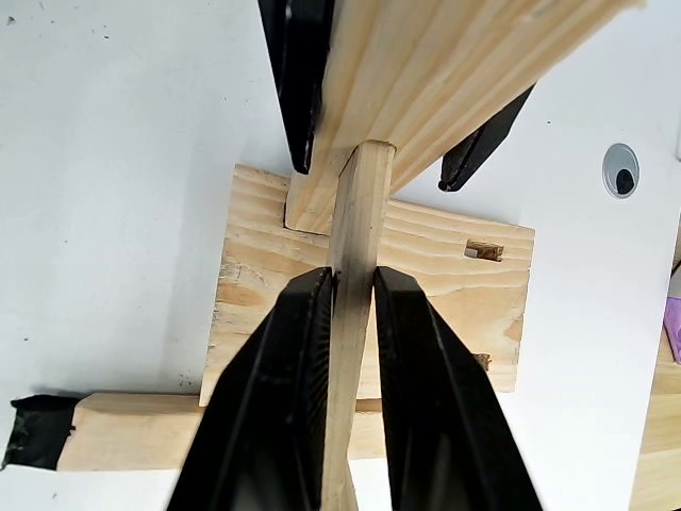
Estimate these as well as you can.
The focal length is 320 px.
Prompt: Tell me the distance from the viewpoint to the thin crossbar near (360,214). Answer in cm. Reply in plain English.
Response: Somewhere near 10.3 cm.

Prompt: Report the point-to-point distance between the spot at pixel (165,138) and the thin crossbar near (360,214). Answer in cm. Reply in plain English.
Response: My estimate is 14.7 cm.

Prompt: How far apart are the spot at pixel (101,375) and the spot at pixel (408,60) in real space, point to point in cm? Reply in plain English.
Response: ~21.5 cm

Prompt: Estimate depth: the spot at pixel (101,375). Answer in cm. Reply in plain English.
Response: That's 18.1 cm.

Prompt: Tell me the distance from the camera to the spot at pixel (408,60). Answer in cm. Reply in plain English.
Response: 6.3 cm, roughly.

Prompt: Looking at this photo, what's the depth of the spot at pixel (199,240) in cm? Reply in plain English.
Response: I'd say 19.2 cm.

